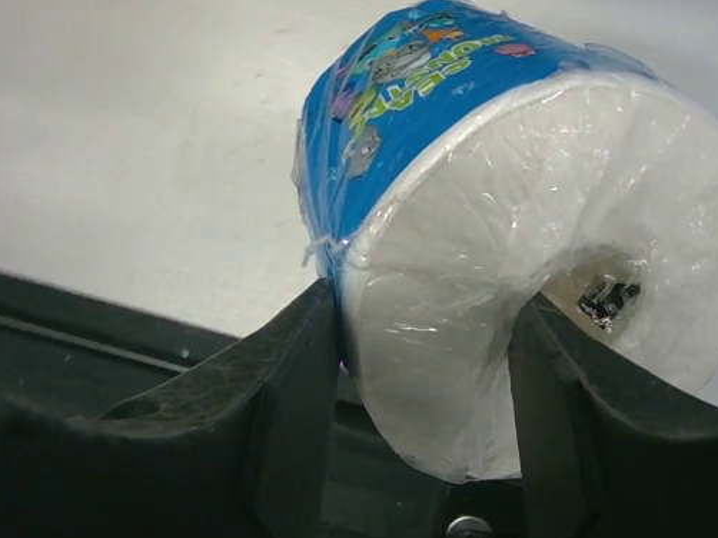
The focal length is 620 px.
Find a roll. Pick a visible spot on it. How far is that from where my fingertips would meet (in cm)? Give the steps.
Where the fingertips would meet: at (423, 291), depth ≈ 14.9 cm
Roll: at (514, 169), depth ≈ 12.1 cm
Forward = object depth - fingertip depth = 12.1 - 14.9 = -2.8 cm
Right of the fingertips ≈ 1.8 cm
Down from the fingertips ≈ -2.7 cm
Straight-line distance = √(forward² + right² + down²) = √((-2.8)² + 1.8² + (-2.7)²) = 4.3 cm
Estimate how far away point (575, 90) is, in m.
0.12
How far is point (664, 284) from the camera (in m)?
0.14
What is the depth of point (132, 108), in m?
0.39
